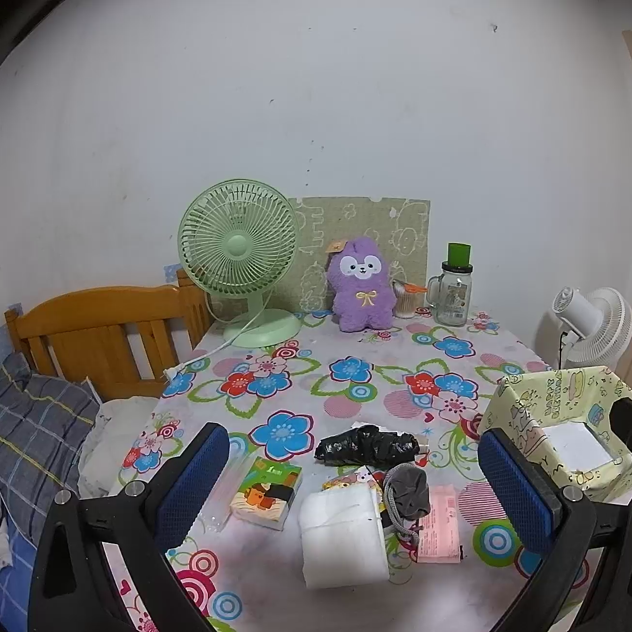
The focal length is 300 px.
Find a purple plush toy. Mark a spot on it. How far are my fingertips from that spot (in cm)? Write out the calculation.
Where the fingertips would meet: at (351, 417), depth: about 13.1 cm
Purple plush toy: at (363, 301), depth: about 62.8 cm
Ahead = object depth - fingertip depth = 62.8 - 13.1 = 49.7 cm
Right of the fingertips: about 2.4 cm
Down from the fingertips: about -11.5 cm
Distance = sqrt(ahead^2 + right^2 + down^2) = sqrt(49.7^2 + 2.4^2 + (-11.5)^2) = 51.1 cm
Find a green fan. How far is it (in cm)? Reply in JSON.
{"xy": [239, 229], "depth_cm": 44.9}
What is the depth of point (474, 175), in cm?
65.7
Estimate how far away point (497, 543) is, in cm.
21.3
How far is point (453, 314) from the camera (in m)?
0.662
